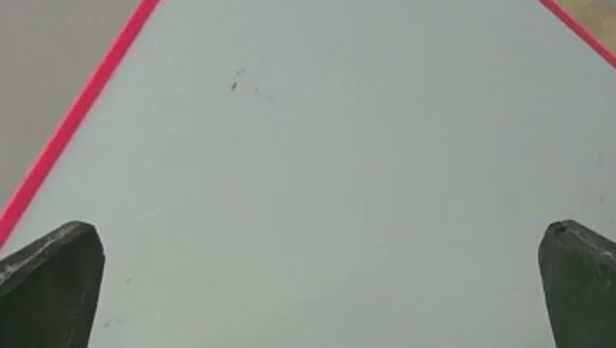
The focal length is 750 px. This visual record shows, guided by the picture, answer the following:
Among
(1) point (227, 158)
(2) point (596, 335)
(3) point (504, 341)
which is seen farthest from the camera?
(3) point (504, 341)

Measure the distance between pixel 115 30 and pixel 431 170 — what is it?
403mm

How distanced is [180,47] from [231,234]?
2.83 inches

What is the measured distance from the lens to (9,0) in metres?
0.608

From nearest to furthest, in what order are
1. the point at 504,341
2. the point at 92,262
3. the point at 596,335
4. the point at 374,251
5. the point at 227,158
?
the point at 596,335 → the point at 92,262 → the point at 227,158 → the point at 374,251 → the point at 504,341

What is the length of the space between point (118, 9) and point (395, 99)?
383mm

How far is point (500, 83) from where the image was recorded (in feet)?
1.177

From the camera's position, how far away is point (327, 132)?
0.307 m

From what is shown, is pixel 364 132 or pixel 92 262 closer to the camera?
pixel 92 262

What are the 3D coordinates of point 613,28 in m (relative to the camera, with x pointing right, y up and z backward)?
(0.218, 0.104, -0.527)

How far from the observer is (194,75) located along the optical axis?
282 millimetres

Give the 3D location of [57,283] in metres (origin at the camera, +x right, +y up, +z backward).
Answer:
(-0.042, -0.018, -0.127)

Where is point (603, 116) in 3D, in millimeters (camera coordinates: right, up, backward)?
(156, 30, -392)

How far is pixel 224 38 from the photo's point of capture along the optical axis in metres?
0.291

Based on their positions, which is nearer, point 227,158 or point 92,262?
point 92,262

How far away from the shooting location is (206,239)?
0.892 ft

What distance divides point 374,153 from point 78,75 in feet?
1.388

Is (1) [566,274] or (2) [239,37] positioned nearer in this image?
(1) [566,274]

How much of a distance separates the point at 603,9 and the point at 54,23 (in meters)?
0.438

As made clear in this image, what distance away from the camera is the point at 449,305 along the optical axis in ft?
1.058

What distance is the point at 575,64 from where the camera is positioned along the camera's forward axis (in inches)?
15.25

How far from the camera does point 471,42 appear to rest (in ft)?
1.159

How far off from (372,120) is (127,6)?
38.3 cm
